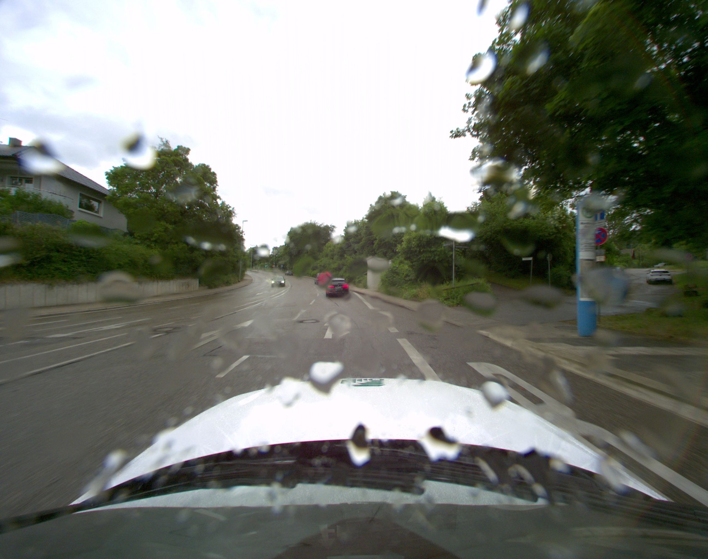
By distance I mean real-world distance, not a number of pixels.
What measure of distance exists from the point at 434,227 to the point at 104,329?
56.2ft

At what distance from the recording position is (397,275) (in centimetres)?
2208

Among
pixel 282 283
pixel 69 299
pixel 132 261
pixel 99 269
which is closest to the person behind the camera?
pixel 69 299

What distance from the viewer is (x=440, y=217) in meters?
18.2

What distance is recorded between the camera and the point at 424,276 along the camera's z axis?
63.8 ft

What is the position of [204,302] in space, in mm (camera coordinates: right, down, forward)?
(-9948, 1585, 17078)

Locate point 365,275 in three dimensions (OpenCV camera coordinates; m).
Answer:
(0.87, -0.36, 37.27)

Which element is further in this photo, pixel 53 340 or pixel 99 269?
pixel 99 269

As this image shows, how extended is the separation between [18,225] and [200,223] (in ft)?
50.5

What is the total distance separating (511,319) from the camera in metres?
9.64

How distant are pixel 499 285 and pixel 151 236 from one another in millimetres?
29167

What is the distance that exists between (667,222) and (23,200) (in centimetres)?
3070

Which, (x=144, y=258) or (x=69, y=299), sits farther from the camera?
(x=144, y=258)

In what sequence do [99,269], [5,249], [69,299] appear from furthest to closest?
[99,269] → [69,299] → [5,249]

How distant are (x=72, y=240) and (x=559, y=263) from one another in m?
36.6

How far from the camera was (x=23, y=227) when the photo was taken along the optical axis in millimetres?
14748

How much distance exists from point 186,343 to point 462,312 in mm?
9961

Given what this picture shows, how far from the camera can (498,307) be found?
12.7m

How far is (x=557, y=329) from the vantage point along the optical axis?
7616 mm

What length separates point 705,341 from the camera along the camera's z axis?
617 centimetres

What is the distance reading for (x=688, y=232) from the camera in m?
6.34

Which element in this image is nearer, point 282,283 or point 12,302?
point 12,302

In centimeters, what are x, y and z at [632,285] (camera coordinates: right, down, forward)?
(3073, 83, 2974)
